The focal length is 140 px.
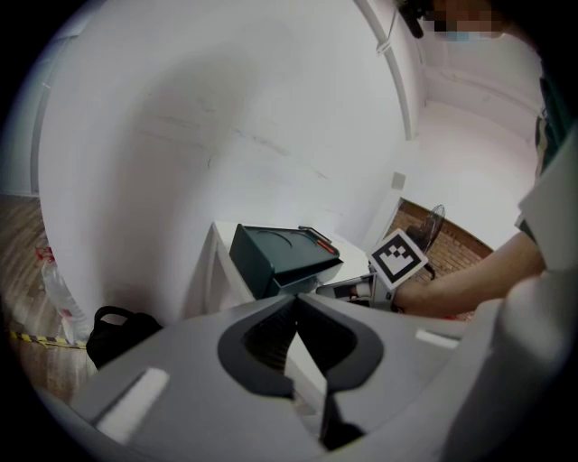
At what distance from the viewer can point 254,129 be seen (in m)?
0.337

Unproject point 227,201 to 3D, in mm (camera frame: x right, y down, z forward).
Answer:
(-200, -92, 401)

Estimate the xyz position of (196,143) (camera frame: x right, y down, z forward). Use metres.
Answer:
(-0.238, -0.223, 0.268)

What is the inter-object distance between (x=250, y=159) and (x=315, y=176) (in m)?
0.311

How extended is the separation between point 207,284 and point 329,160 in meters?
0.764

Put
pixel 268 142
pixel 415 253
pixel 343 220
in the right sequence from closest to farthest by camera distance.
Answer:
pixel 415 253, pixel 268 142, pixel 343 220

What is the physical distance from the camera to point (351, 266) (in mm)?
519

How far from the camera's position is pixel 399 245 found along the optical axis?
6.23 inches

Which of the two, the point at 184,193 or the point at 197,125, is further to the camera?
the point at 184,193

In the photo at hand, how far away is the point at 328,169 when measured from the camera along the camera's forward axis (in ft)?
1.991

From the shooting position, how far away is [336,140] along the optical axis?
1.787 feet

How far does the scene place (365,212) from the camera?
47.96 inches

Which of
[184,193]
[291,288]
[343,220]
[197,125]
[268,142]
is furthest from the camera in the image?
[343,220]

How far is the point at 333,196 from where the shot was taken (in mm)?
742

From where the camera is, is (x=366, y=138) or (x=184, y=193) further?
(x=366, y=138)

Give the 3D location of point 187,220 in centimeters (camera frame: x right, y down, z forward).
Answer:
(-30.5, -3.0, 34.6)

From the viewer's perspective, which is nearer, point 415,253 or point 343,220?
point 415,253

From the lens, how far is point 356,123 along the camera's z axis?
0.561 metres

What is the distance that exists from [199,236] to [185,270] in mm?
146

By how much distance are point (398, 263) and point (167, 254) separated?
0.570m

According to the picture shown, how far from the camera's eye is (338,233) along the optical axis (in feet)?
3.347

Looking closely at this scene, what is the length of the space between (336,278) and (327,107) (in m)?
0.645

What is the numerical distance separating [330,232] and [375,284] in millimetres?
768
